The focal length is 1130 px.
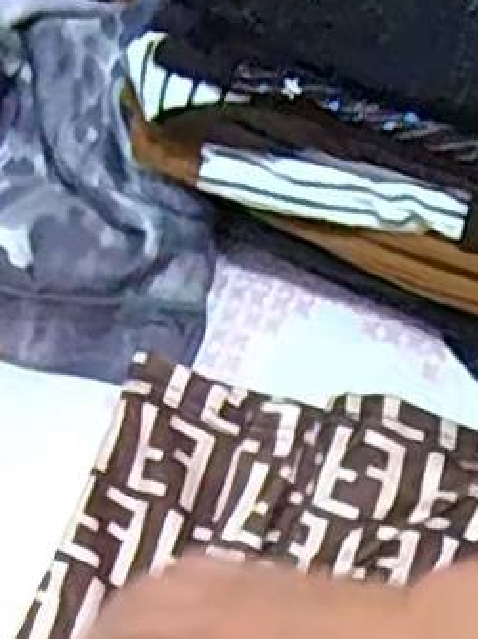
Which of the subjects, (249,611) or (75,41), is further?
(75,41)

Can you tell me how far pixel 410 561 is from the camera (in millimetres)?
507

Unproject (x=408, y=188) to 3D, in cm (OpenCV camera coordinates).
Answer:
(7.6, -5.8, 52.3)

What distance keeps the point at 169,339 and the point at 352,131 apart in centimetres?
14.6

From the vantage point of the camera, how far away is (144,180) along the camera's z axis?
587 mm

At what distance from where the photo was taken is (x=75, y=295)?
0.56 meters

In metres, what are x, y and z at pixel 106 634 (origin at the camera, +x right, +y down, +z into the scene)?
(-0.052, 0.124, 0.435)

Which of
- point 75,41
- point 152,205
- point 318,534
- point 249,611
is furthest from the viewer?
point 75,41

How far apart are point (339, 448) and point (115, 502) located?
0.357 feet

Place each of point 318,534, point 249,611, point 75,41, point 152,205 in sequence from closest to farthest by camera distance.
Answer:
1. point 249,611
2. point 318,534
3. point 152,205
4. point 75,41

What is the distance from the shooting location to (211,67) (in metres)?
0.53

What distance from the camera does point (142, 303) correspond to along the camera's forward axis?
0.58 meters

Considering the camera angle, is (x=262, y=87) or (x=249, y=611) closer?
(x=249, y=611)

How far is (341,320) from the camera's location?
0.59 m

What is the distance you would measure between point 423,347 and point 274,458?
105mm

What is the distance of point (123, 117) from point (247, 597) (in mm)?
269

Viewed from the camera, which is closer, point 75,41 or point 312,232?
point 312,232

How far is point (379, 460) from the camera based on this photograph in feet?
1.75

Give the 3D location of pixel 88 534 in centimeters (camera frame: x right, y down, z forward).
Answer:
(-6.9, 9.9, 51.2)

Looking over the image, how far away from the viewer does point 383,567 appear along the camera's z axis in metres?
0.51

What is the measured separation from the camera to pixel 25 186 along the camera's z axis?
1.953 ft

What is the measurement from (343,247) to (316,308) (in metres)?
0.05

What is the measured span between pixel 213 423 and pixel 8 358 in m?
0.12
